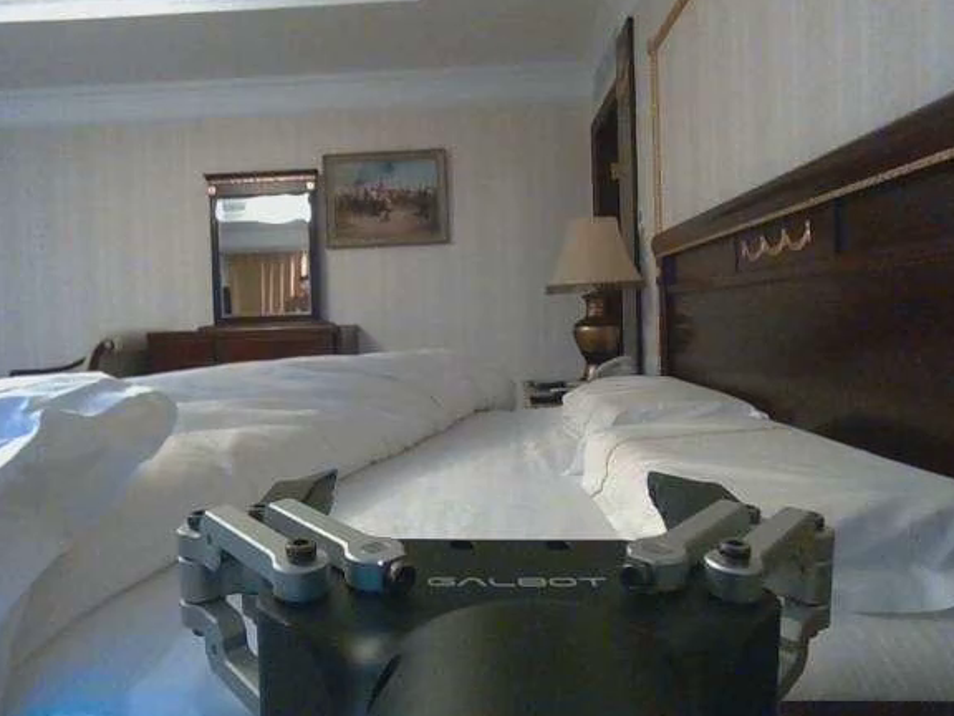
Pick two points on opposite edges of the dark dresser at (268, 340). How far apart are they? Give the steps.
True size ~ 120.2 cm
Opposite edges: (148, 352), (356, 332)
Size in the image = sqrt((356 - 148)**2 + (352 - 332)**2) = 209 px
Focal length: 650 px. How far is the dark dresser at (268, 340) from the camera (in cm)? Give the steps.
Distance = focal length * true size / size in the image = 650 * 120.2 / 209 = 373.8 cm
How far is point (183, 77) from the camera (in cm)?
406.6
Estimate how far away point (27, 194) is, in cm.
426.8
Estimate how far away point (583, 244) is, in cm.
276.5
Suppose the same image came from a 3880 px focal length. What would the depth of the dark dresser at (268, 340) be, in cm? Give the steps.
Distance = focal length * true size / size in the image = 3880 * 120.2 / 209 = 2231.5 cm
